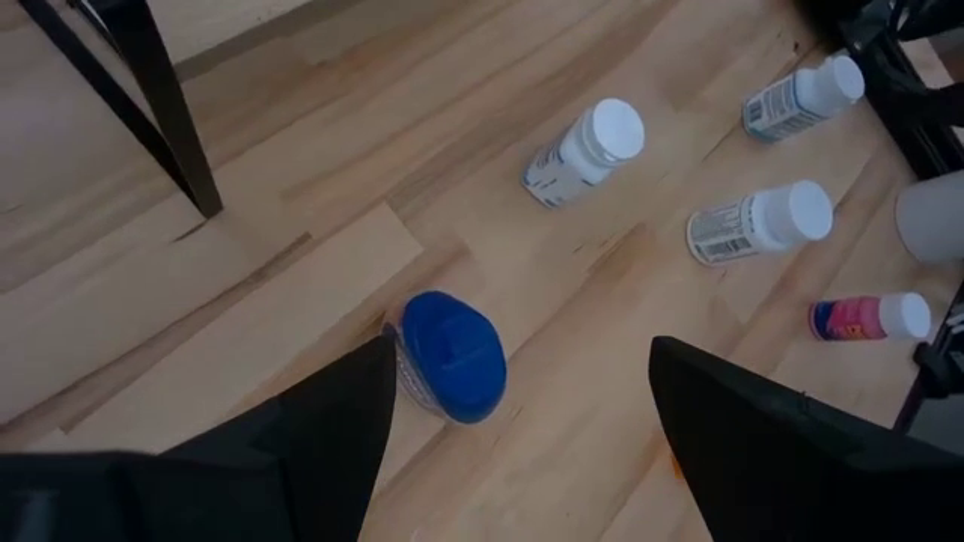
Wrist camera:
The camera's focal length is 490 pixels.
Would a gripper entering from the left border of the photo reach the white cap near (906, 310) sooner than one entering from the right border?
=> no
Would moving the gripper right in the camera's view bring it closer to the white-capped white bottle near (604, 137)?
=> yes
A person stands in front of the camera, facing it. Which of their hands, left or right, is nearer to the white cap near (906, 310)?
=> left
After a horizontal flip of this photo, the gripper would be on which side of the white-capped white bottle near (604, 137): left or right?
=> right
